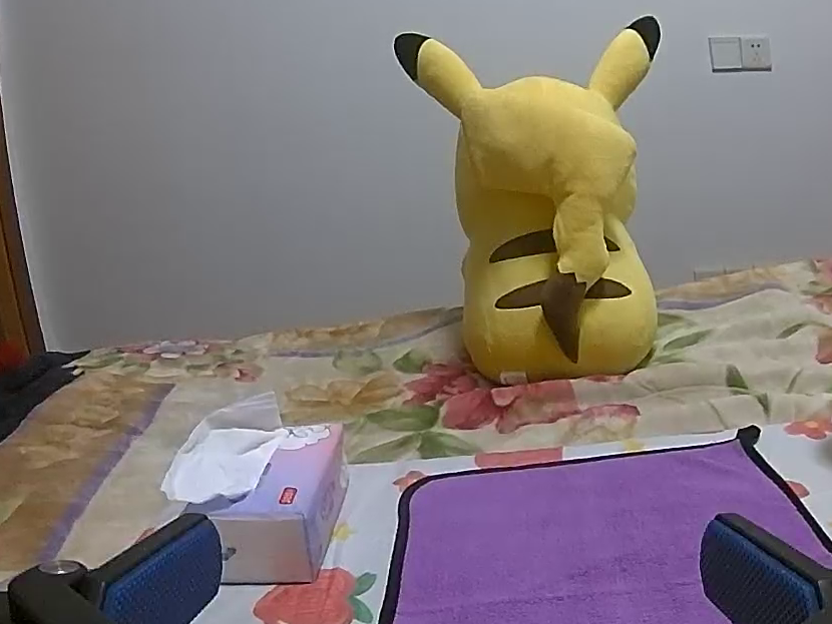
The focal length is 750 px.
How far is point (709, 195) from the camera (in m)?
1.840
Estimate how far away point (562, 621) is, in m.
0.412
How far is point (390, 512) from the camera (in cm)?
57.1
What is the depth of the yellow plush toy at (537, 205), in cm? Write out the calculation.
Real span ≈ 35.0 cm
Edges: (529, 77), (550, 377)
Apparent span = √((550 - 529)² + (377 - 77)²) = 301 px
Depth = focal length · real span / apparent span = 750 · 35.0 / 301 = 87.2 cm
